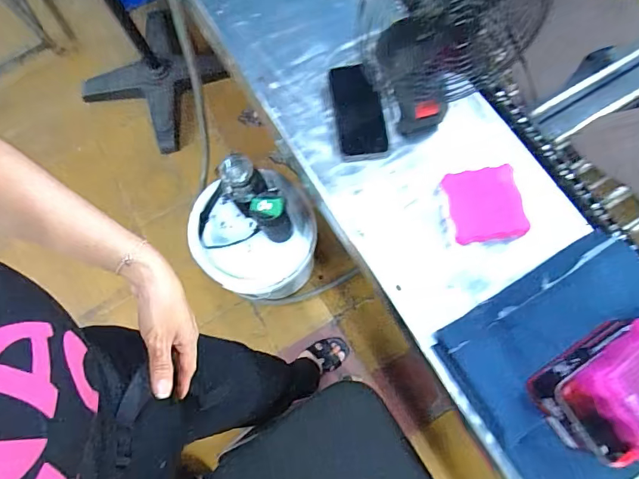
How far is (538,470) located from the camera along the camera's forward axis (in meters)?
0.515

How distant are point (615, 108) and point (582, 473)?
1.762 ft

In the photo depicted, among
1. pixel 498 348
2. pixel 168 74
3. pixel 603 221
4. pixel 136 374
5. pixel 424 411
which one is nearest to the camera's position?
pixel 136 374

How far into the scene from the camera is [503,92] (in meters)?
0.682

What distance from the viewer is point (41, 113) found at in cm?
154.6

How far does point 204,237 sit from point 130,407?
634mm

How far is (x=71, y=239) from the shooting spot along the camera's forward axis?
1.245ft

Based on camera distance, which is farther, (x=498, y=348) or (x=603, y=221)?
(x=603, y=221)

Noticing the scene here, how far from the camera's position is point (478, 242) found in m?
0.606

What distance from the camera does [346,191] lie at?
623mm

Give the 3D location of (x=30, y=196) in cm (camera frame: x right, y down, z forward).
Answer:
(-24.0, -3.5, 35.8)

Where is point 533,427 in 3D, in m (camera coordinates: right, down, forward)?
(0.269, 0.235, 0.530)

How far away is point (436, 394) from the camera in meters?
1.206

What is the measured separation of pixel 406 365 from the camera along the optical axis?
124.5 cm

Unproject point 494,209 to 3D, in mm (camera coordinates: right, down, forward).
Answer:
(247, -43, 599)

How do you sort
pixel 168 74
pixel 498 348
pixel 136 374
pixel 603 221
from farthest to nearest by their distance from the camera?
pixel 168 74 → pixel 603 221 → pixel 498 348 → pixel 136 374

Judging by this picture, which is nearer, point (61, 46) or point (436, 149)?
point (436, 149)

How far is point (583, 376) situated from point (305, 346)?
0.900 meters

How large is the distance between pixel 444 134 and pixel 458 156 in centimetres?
4.2

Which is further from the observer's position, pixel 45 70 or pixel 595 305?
pixel 45 70

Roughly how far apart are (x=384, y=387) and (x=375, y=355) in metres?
0.092

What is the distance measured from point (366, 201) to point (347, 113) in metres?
0.155

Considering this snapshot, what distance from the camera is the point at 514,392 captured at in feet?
1.776
